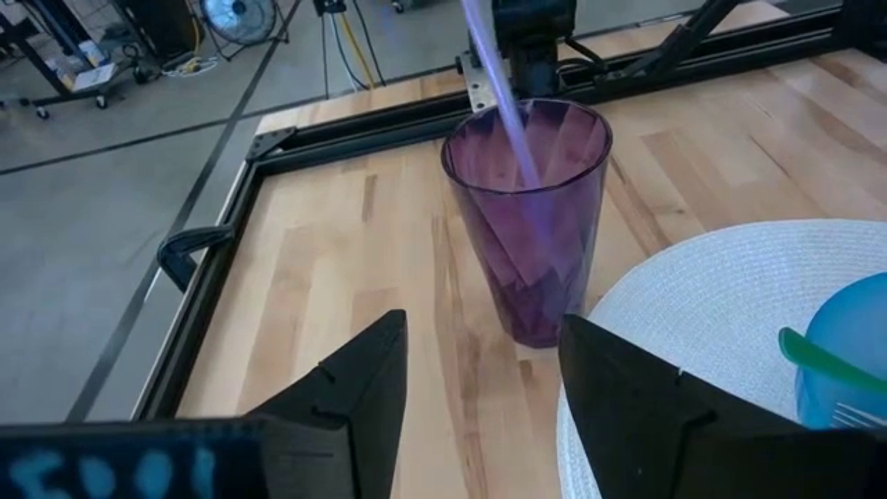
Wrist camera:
The purple translucent cup at pixel 528,208 is located 12 cm from the end effector's fingertips.
Along the tool axis, the green-handled utensil at pixel 818,358 sits beyond the tool tip by 9 cm.
The in-plane displacement between the gripper axis and the green-handled utensil at pixel 818,358 amounts to 17 cm right and 6 cm down.
